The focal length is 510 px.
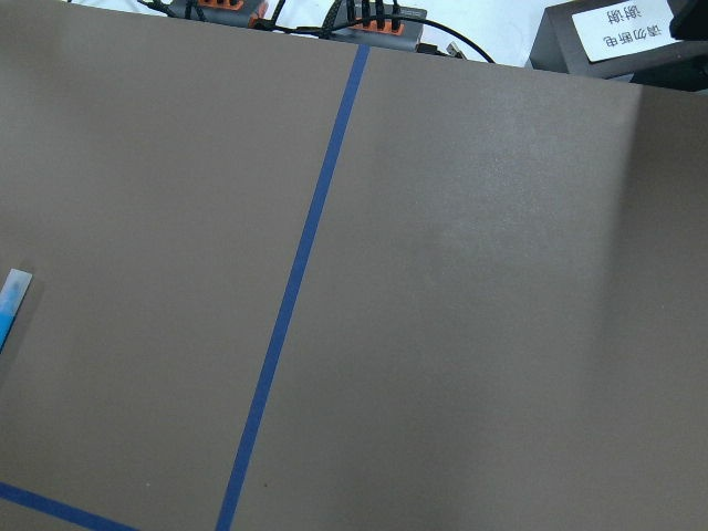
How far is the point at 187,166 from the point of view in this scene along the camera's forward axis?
41.4 cm

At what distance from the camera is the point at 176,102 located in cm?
43.0

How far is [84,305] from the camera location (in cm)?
39.6

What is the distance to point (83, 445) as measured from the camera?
1.215 ft

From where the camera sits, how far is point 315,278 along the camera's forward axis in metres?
0.38

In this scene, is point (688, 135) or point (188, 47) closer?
point (688, 135)

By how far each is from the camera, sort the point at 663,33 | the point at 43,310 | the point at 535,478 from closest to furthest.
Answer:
the point at 535,478 < the point at 43,310 < the point at 663,33

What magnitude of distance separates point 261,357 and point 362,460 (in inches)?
3.97

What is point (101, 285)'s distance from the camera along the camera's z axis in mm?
398

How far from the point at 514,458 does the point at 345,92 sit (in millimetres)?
300

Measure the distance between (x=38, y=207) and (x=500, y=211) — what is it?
0.37 meters

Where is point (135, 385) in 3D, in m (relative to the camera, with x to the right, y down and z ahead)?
(-0.161, 0.090, 0.376)

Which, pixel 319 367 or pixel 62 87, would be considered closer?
pixel 319 367

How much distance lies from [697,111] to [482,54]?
19.5 centimetres

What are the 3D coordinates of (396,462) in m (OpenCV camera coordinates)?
(0.028, 0.134, 0.344)

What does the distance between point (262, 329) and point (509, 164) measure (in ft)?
0.73

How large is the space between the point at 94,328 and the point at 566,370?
1.138 feet

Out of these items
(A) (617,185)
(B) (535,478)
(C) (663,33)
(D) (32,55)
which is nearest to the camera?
(B) (535,478)

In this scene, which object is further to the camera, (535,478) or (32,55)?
(32,55)

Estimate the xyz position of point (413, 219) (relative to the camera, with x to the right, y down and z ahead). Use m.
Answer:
(0.044, -0.033, 0.383)

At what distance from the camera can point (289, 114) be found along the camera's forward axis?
415 millimetres

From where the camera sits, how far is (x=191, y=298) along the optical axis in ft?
1.27

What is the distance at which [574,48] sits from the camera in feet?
1.43
